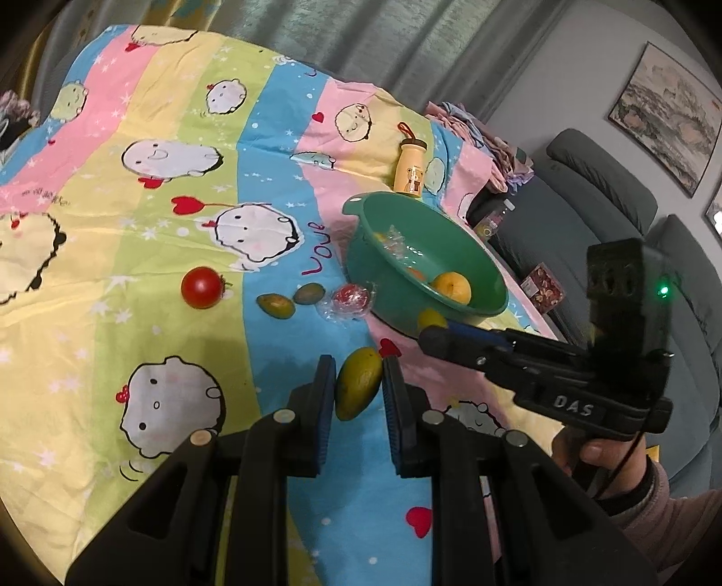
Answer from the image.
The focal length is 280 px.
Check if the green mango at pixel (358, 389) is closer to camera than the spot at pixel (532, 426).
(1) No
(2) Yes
2
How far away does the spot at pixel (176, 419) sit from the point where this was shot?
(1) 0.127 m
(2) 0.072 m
1
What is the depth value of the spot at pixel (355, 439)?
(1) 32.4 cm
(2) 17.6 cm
2
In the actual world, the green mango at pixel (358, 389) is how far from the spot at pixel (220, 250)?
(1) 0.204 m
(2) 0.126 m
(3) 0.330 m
1
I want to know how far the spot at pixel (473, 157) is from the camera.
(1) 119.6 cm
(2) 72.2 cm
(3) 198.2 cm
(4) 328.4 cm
2
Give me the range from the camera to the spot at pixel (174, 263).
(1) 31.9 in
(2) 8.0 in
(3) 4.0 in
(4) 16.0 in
2
